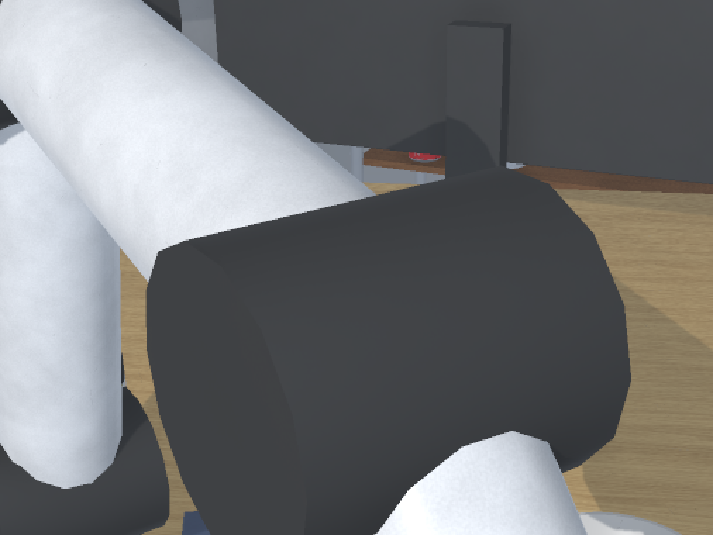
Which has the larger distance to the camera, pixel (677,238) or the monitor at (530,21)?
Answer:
pixel (677,238)
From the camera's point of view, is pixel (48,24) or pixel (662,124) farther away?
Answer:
pixel (662,124)
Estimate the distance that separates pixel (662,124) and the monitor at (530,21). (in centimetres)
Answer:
15.5
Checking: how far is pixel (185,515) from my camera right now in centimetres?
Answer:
82.1
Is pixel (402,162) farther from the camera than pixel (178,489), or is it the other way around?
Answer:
pixel (402,162)
